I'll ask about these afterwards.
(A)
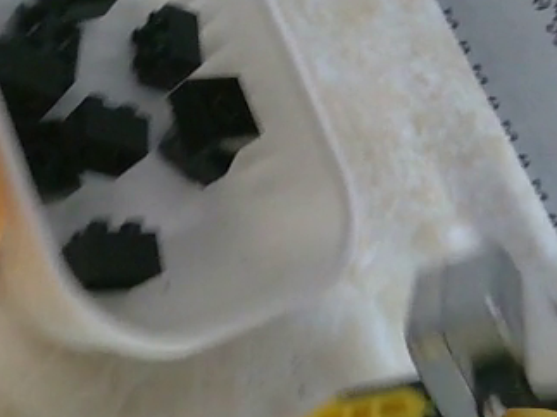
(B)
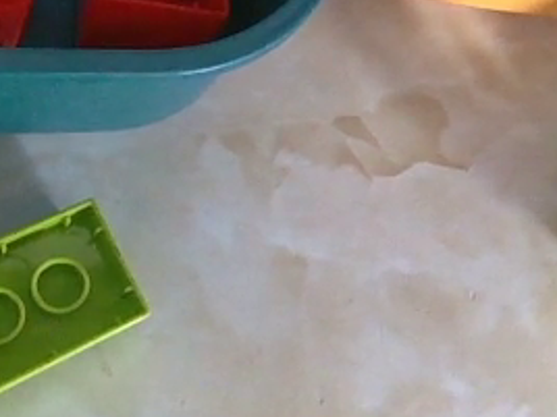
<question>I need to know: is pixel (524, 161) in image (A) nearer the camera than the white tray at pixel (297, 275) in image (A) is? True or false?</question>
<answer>False.</answer>
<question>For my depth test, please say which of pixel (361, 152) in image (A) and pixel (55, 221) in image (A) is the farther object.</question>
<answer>Pixel (361, 152) in image (A), it's more distant.</answer>
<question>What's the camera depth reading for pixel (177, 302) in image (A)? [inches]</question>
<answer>Somewhere near 12.3 inches.</answer>
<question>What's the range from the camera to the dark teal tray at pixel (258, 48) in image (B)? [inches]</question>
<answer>It's roughly 6.5 inches from the lens.</answer>
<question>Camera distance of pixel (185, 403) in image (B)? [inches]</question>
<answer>Approximately 8.1 inches.</answer>
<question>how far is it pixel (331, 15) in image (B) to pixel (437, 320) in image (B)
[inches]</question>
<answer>Just about 3.9 inches.</answer>
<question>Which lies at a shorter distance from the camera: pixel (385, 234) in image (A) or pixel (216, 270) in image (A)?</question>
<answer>Pixel (216, 270) in image (A), I think.</answer>
